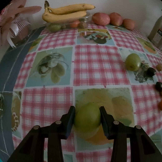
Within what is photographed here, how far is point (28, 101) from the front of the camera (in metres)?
0.14

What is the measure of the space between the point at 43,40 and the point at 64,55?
5.61 inches

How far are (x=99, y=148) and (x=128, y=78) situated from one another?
15.6 cm

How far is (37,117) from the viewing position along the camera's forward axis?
12.0 centimetres

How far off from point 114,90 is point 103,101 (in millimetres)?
30

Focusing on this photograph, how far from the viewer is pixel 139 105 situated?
120mm

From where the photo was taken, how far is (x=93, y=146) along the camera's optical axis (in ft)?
0.31

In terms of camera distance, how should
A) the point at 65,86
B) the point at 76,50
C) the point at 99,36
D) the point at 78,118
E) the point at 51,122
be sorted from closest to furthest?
1. the point at 78,118
2. the point at 51,122
3. the point at 65,86
4. the point at 76,50
5. the point at 99,36

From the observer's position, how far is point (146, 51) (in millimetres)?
194

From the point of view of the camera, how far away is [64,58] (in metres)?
0.18

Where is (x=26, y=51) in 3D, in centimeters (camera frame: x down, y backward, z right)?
(-11.2, -21.4, -20.4)

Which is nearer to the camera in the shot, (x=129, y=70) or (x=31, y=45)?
(x=129, y=70)

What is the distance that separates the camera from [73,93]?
0.14m

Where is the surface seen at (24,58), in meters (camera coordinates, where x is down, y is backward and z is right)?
(-0.079, -0.197, -0.187)

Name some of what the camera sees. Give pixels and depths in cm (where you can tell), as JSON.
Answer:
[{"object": "glass bowl", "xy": [85, 18]}, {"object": "green apple", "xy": [87, 117], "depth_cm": 8.4}, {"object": "pink-checked cloth", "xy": [95, 64], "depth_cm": 16.6}]

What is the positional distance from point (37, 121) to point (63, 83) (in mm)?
92

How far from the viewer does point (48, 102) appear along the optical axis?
0.436ft

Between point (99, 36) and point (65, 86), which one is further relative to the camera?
point (99, 36)
